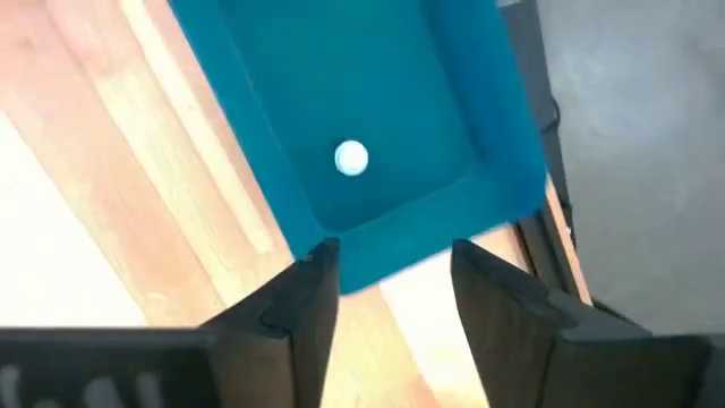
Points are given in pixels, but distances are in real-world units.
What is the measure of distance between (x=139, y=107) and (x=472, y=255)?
0.649ft

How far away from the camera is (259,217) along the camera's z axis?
222mm

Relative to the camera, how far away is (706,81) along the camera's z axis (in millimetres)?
855

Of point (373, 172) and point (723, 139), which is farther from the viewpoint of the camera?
point (723, 139)

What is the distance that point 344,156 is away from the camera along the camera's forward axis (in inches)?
8.16

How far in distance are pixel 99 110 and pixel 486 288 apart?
22.0 centimetres

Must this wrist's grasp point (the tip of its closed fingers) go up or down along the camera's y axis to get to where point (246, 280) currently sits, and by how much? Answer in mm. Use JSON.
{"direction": "down", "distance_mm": 29}

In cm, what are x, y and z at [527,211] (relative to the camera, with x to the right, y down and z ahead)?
(7.9, 0.3, 17.4)

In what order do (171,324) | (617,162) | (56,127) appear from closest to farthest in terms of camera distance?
(56,127), (171,324), (617,162)

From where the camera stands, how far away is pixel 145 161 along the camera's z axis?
0.680ft

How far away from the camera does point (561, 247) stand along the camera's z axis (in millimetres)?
231

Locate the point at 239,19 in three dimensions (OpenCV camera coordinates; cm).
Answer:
(-6.7, -10.1, 19.7)

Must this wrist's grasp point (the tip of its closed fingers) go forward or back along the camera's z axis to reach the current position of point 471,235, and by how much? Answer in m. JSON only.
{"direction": "forward", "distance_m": 0.066}

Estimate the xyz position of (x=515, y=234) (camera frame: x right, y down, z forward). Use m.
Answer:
(0.103, 0.019, 0.244)

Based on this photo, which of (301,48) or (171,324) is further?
(171,324)

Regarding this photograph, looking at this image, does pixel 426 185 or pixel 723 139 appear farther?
pixel 723 139

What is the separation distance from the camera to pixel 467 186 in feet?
0.747

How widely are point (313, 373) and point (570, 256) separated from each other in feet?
0.703

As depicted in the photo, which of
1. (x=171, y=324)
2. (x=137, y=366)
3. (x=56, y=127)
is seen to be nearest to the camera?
(x=137, y=366)

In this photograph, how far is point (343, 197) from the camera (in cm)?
22.5

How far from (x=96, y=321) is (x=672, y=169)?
1173 mm

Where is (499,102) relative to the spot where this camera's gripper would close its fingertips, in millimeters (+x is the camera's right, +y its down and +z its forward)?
(59, -71, 76)

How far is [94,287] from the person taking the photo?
0.715 feet

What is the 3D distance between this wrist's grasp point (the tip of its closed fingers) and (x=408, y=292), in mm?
143

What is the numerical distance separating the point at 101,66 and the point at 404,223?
0.188 metres

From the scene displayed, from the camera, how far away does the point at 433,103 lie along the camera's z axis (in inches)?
8.62
